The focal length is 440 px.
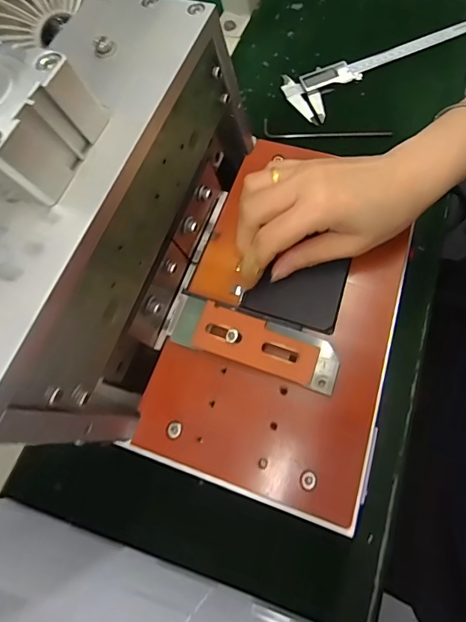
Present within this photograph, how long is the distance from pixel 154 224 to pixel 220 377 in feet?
0.366

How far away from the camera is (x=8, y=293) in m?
0.193

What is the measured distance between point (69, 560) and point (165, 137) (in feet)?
0.906

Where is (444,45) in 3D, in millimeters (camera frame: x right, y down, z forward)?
(264, -327, 444)

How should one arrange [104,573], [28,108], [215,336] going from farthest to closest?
1. [104,573]
2. [215,336]
3. [28,108]

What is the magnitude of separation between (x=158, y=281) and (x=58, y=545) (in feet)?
0.615

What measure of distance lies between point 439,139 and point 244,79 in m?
0.306

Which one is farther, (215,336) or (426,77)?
(426,77)

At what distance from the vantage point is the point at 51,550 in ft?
1.190

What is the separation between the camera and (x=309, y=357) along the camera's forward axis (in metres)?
0.285

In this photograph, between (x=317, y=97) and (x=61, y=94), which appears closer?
(x=61, y=94)

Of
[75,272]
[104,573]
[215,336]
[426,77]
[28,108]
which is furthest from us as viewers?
[426,77]

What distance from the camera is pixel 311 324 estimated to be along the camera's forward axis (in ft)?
0.973

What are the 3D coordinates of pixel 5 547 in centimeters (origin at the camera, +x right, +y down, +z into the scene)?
(-13.1, 12.9, 34.4)

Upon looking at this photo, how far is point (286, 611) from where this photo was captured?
37.2cm

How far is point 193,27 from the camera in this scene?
21.2cm

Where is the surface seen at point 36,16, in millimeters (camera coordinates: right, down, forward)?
(-167, -252, 344)

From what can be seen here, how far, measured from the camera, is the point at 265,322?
29.3 cm

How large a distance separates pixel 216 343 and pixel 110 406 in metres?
0.070

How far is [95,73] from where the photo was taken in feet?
0.706

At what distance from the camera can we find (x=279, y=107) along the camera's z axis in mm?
463

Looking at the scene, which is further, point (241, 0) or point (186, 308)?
point (241, 0)

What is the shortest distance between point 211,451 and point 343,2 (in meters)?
0.553
